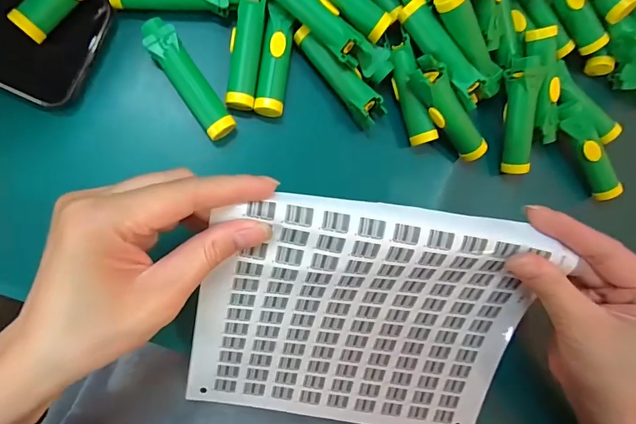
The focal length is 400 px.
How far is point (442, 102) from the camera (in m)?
0.264
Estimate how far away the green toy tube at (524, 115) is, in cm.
28.6
